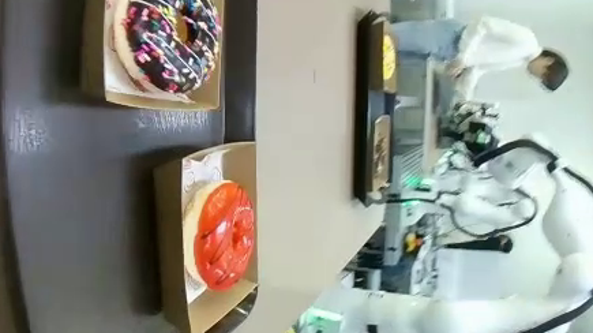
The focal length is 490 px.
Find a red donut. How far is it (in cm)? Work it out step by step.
Position in the image: (218, 216)
Edges: (219, 182), (219, 290)
Apparent size = 290 - 182 = 108 px
Real size ≈ 9.2 cm
Depth = focal length × real size / apparent size = 490 × 9.2 / 108 = 41.7 cm
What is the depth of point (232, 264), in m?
0.42
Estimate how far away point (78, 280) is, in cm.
29.1
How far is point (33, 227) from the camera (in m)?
0.25
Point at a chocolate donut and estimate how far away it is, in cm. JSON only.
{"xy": [166, 21], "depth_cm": 30.0}
